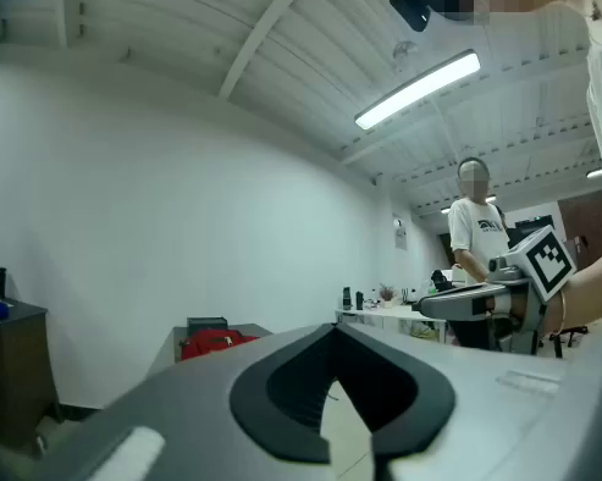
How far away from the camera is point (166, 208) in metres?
1.18

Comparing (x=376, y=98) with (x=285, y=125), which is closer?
(x=376, y=98)

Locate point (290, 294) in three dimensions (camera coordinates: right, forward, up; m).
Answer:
(-0.106, 1.661, -0.498)

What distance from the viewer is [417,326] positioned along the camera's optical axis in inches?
85.74

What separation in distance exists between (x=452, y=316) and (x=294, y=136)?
2.30 m

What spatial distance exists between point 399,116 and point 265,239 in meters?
2.06

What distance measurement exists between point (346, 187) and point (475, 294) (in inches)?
97.16

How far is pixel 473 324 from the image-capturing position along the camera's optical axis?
155mm

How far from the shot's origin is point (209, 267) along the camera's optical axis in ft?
4.29

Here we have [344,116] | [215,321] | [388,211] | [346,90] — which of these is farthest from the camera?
[388,211]

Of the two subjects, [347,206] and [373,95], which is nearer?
[373,95]

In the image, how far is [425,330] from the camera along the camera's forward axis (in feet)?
6.75

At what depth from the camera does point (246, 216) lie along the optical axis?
1.54 meters

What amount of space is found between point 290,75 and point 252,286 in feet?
6.40

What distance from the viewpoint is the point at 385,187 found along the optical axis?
285.1 centimetres

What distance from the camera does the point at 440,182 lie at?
2.97m

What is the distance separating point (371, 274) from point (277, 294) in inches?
58.96

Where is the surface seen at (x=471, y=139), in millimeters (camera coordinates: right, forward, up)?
(2395, 1758, 1465)

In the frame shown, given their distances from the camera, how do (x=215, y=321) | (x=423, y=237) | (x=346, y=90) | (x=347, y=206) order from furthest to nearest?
(x=423, y=237) > (x=347, y=206) > (x=346, y=90) > (x=215, y=321)

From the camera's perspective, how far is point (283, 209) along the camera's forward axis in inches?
69.71

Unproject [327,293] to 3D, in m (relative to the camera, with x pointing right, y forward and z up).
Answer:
(0.282, 1.927, -0.575)

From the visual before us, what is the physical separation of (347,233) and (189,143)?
192.2cm

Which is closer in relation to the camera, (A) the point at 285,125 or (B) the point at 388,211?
(A) the point at 285,125
